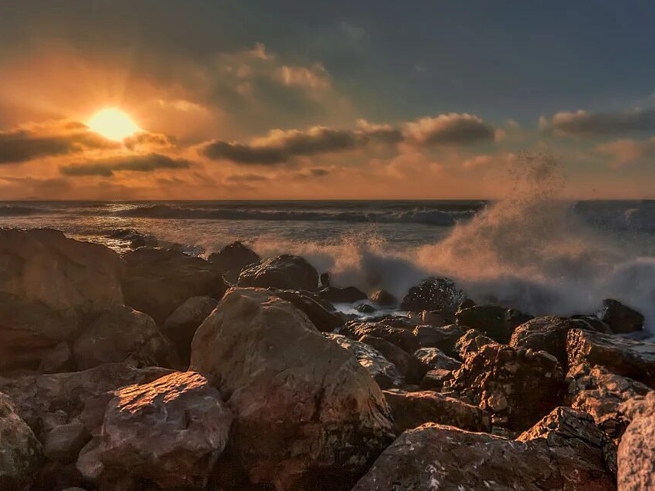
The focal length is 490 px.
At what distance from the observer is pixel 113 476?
3.22 m

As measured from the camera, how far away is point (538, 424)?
3.60 metres

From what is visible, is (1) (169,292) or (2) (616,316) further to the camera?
(2) (616,316)

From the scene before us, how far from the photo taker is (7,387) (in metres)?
4.61

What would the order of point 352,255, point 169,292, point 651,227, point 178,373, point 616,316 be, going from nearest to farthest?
point 178,373, point 169,292, point 616,316, point 352,255, point 651,227

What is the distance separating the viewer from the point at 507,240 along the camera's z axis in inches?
610

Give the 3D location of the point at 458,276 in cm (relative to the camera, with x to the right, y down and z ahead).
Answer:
(403, 97, 1467)

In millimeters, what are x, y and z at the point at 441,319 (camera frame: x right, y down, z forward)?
(2629, 1689, 11005)

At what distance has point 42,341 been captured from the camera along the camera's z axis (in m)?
5.95

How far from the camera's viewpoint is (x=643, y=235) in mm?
28721

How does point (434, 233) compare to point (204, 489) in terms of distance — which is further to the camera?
point (434, 233)

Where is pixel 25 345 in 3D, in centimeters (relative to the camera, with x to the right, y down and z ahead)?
(-350, 117, 591)

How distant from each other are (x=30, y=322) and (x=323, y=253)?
12.5 meters

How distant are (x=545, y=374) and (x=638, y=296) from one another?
9337mm

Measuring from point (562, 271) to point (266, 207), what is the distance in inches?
2307

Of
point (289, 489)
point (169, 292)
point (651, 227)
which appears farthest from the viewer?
point (651, 227)

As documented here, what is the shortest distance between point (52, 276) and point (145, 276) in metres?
2.27

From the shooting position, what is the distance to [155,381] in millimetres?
3938

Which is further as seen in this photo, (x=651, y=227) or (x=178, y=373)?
(x=651, y=227)

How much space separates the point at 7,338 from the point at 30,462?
291 cm

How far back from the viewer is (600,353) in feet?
16.6

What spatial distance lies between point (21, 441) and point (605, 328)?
9.67 meters

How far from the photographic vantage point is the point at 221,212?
55332mm
